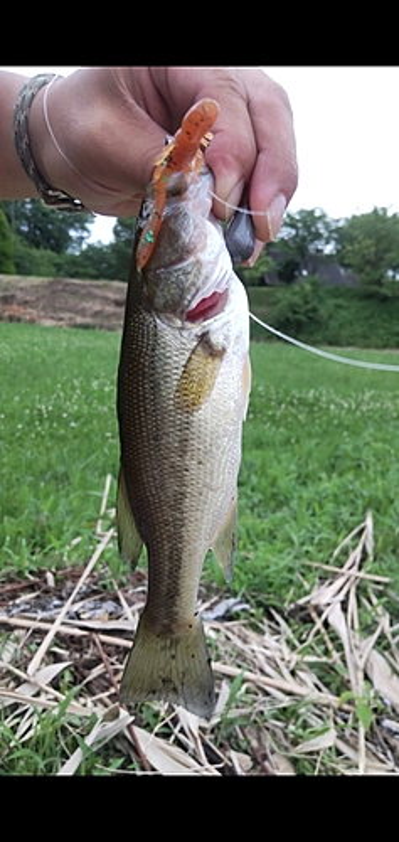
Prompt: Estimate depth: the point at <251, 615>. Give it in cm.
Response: around 79.3 centimetres

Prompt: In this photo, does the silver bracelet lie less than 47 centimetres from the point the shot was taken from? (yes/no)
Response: no

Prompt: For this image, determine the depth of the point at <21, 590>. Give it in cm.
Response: around 77.7 centimetres

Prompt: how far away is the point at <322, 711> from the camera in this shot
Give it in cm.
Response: around 71.2 centimetres

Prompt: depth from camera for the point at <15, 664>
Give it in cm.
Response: around 70.1 centimetres

